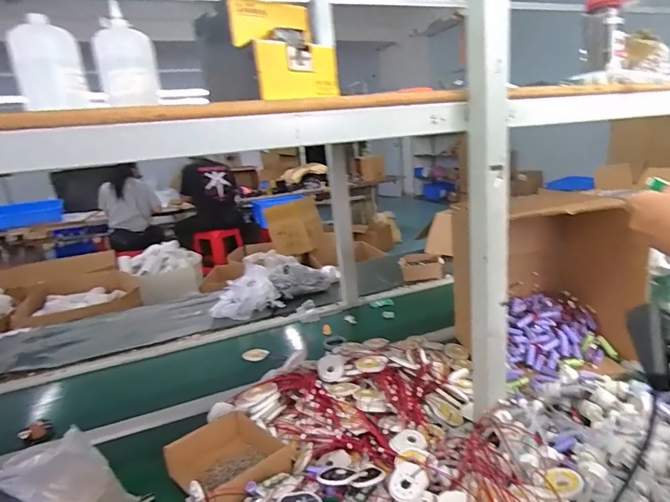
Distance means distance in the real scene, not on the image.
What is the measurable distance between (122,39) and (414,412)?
826 mm

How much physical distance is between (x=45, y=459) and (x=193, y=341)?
675 millimetres

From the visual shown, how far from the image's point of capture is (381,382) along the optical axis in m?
0.779

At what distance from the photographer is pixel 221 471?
0.718 m

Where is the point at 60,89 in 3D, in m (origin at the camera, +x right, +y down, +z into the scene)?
(-0.452, -0.267, 0.783)

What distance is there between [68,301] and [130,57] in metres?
2.131

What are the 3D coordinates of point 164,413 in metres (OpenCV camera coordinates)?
(-0.344, 0.334, 0.920)

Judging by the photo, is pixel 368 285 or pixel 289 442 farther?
pixel 368 285

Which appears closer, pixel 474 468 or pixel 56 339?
pixel 474 468

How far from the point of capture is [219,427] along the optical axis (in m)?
0.781

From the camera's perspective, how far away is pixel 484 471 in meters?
0.555

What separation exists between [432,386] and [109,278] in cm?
239.3

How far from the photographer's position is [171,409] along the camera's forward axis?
931mm

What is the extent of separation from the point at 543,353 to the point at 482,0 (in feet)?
2.195

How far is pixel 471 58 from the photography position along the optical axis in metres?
0.597

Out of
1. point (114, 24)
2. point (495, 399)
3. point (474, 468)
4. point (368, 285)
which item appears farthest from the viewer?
point (368, 285)

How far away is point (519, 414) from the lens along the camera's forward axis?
676 millimetres

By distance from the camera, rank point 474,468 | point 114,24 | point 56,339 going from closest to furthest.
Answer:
point 474,468 < point 114,24 < point 56,339

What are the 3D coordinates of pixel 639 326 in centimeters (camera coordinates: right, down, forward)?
(26.0, 6.5, 35.4)

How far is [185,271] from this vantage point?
2.805m

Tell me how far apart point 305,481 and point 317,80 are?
56.2 centimetres

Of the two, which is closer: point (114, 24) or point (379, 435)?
point (379, 435)

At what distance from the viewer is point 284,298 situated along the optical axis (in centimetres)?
143.9
